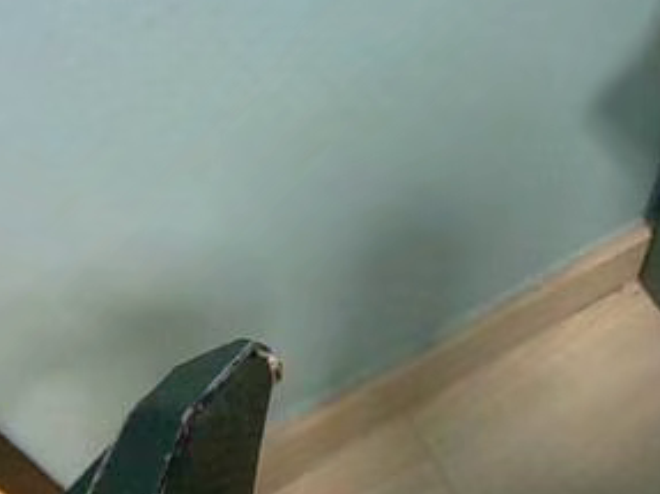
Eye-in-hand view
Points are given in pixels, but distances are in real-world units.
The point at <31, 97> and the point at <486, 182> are 28 centimeters apart.
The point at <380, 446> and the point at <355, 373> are 10 centimeters apart.
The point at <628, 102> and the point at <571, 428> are 29 centimeters apart.
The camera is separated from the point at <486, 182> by 56 centimeters.
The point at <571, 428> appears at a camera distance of 74 centimeters.
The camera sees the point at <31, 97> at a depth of 36 centimeters.
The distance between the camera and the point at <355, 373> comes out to 68 centimeters.
